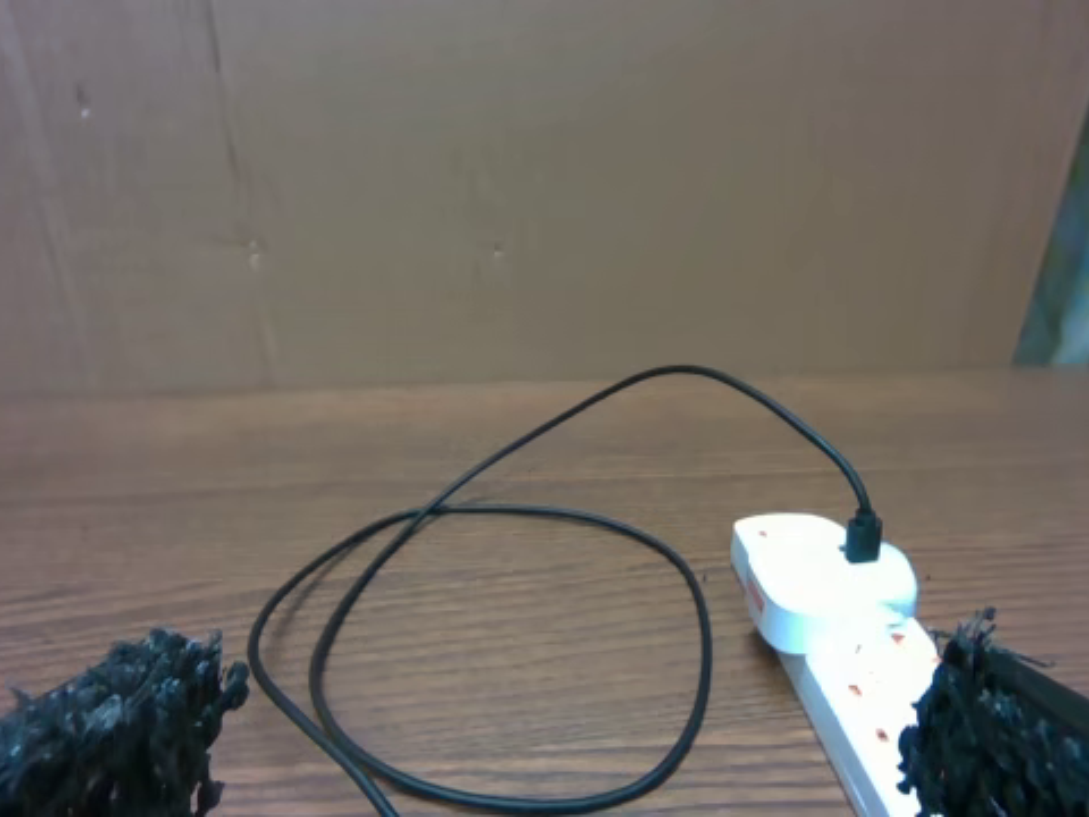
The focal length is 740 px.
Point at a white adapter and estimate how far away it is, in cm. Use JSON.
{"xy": [829, 604], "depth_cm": 30.6}
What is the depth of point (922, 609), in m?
0.38
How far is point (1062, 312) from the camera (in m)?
0.67
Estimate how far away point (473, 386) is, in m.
0.63
